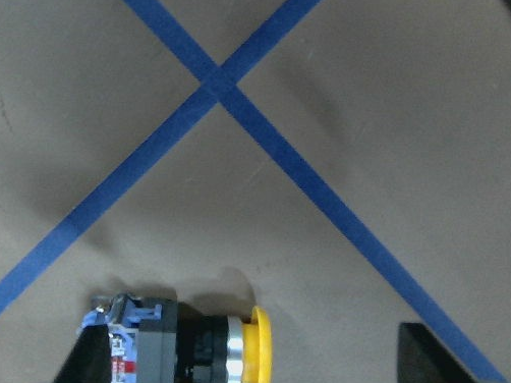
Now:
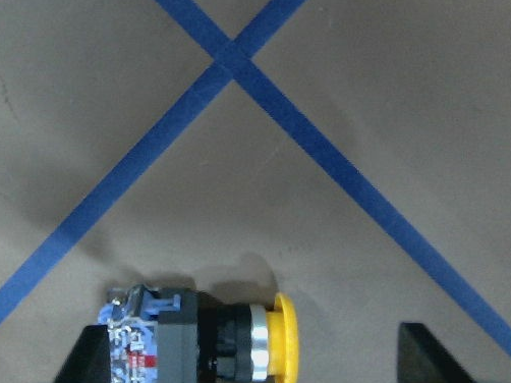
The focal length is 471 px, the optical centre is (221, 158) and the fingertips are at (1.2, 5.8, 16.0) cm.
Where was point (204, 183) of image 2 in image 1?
[189, 199]
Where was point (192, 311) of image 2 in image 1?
[173, 321]
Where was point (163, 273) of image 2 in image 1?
[146, 283]
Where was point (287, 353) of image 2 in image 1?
[261, 364]
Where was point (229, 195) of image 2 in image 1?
[212, 210]
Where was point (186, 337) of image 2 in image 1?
[166, 345]
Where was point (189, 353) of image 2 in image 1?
[168, 361]
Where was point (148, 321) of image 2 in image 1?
[129, 328]
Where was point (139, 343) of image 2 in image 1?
[120, 349]
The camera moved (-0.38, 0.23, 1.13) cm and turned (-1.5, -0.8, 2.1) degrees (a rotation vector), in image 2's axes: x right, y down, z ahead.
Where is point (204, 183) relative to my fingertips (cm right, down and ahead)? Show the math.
Match in image 1: (189, 199)
Lens distortion: small
Without the rotation = (189, 199) rotated by (1.5, 0.8, -2.1) degrees = (197, 188)
Parallax in x = 197 - 204 = -7 px, too small to triangulate
Depth by eye ≈ 19.2 cm
Right of the camera = (x - centre x) * depth / focal length = (204 - 221) * 19.2 / 471 = -0.7 cm
Down from the camera = (y - centre y) * depth / focal length = (183 - 158) * 19.2 / 471 = 1.0 cm
Offset = (right, down, depth) - fingertips = (-0.7, 1.0, 19.2) - (1.2, 5.8, 16.0) = (-1.9, -4.8, 3.2) cm
Between the fingers? no
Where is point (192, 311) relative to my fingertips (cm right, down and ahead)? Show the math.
Match in image 1: (173, 321)
Lens distortion: small
Without the rotation = (173, 321) rotated by (1.5, 0.8, -2.1) degrees = (186, 309)
Parallax in x = 186 - 192 = -6 px, too small to triangulate
Depth by eye ≈ 18.1 cm
Right of the camera = (x - centre x) * depth / focal length = (192 - 221) * 18.1 / 471 = -1.1 cm
Down from the camera = (y - centre y) * depth / focal length = (311 - 158) * 18.1 / 471 = 5.9 cm
Offset = (right, down, depth) - fingertips = (-1.1, 5.9, 18.1) - (1.2, 5.8, 16.0) = (-2.3, 0.1, 2.1) cm
Between the fingers? no
